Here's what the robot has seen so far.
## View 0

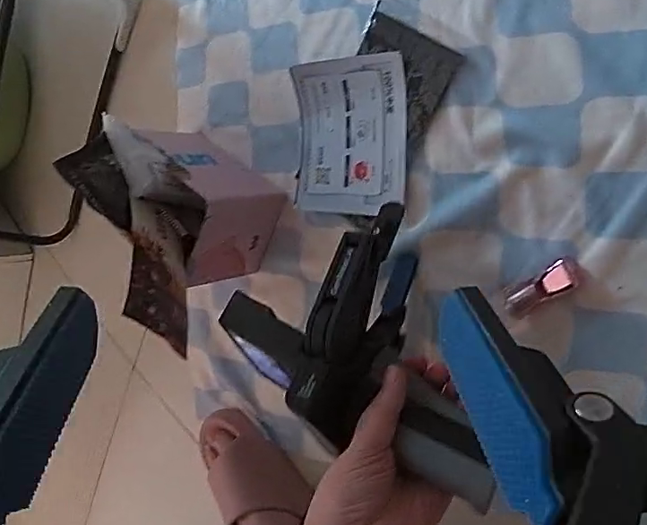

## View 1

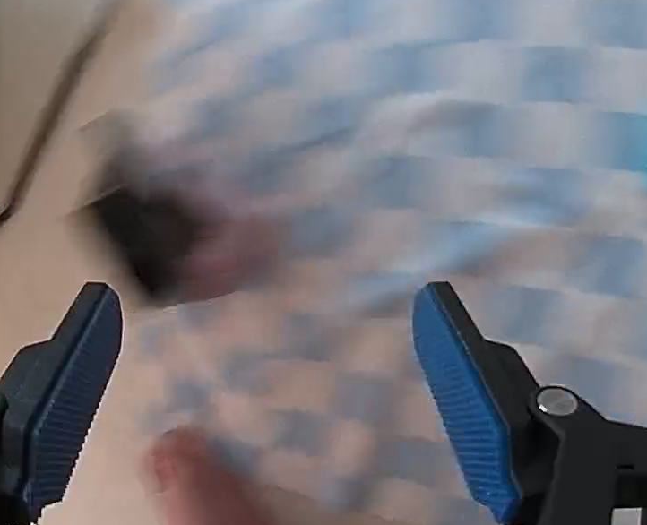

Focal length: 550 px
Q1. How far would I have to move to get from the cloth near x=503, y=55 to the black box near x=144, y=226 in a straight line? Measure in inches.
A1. 13 inches

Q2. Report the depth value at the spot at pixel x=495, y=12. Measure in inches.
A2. 16 inches

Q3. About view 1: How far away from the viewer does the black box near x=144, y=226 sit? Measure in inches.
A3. 16 inches

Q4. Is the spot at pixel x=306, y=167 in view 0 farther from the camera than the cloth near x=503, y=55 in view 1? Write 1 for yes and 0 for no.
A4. 1

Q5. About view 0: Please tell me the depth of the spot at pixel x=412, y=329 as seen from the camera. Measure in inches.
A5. 18 inches

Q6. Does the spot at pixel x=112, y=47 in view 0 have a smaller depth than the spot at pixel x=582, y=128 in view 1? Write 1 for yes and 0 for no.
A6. 0

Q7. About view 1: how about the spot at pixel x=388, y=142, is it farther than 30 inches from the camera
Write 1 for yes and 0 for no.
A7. 0

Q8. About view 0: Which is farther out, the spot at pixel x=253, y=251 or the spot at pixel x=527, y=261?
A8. the spot at pixel x=253, y=251

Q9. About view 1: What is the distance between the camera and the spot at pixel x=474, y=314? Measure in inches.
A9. 18 inches

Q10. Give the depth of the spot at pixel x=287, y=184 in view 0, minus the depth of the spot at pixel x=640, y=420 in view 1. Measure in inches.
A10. 5 inches

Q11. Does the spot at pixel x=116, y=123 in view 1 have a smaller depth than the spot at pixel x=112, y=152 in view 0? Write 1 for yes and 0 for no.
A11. 0

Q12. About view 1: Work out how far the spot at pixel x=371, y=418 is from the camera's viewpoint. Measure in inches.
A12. 19 inches

